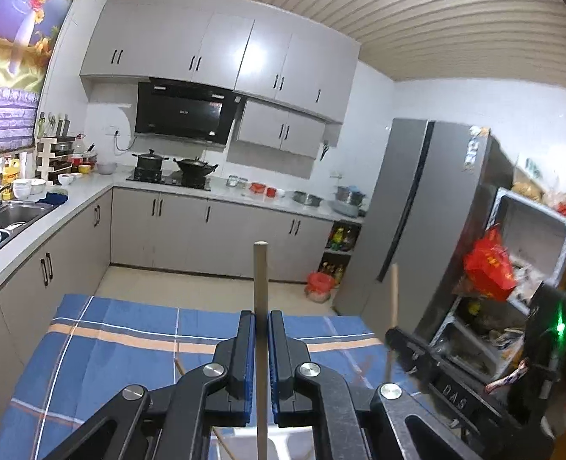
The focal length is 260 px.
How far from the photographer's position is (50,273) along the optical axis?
776 millimetres

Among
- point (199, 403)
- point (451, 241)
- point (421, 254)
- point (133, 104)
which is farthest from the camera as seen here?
point (133, 104)

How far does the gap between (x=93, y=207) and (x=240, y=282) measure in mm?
1416

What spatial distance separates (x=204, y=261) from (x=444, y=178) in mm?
1950

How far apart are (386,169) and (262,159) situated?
1222 mm

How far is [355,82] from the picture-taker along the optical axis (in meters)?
2.605

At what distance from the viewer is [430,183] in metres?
1.483

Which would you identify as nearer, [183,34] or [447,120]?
[183,34]

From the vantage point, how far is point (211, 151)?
93.50 inches

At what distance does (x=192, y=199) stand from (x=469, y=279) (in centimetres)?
203.0

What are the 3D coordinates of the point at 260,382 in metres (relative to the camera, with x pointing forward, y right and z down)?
(0.111, -0.010, 0.074)

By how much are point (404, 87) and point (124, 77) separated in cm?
303.6

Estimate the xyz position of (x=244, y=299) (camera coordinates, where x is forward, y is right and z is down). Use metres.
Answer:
(2.049, -0.307, 0.567)

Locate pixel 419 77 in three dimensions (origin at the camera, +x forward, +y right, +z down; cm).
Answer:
(236.2, 162.5, -180.5)

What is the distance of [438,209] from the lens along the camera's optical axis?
1.410m

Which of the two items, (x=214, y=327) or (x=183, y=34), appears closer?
(x=214, y=327)

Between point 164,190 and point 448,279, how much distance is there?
208.1 centimetres

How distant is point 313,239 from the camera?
243.8 centimetres

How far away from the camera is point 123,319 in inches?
18.10

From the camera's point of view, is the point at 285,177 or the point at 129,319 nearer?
the point at 129,319

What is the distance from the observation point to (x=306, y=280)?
2569mm

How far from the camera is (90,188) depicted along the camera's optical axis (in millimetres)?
1388

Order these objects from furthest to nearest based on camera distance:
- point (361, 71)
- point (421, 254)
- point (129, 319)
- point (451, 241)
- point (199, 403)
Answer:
point (361, 71), point (421, 254), point (451, 241), point (129, 319), point (199, 403)
